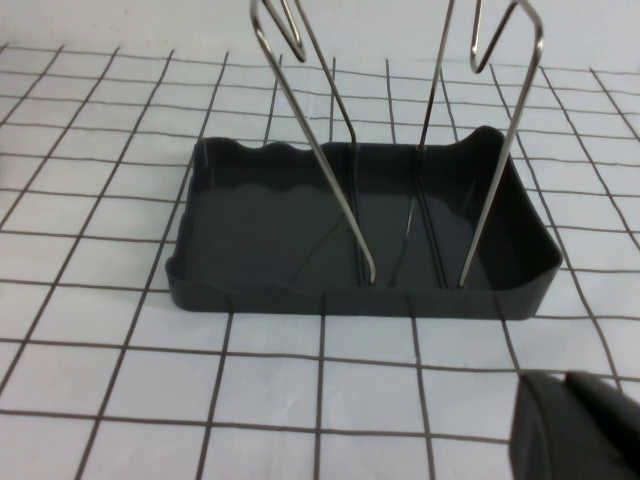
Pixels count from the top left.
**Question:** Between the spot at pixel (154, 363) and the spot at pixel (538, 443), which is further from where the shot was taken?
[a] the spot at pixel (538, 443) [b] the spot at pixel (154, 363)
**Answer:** b

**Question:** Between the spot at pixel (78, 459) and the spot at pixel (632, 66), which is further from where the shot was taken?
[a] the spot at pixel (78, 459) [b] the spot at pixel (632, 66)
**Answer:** b

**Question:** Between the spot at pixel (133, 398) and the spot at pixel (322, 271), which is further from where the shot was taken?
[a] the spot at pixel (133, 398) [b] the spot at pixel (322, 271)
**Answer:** b

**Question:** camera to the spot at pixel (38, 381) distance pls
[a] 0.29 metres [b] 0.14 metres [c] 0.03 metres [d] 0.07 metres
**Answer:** a

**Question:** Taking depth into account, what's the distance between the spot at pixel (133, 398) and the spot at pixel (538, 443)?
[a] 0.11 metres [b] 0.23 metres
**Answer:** b

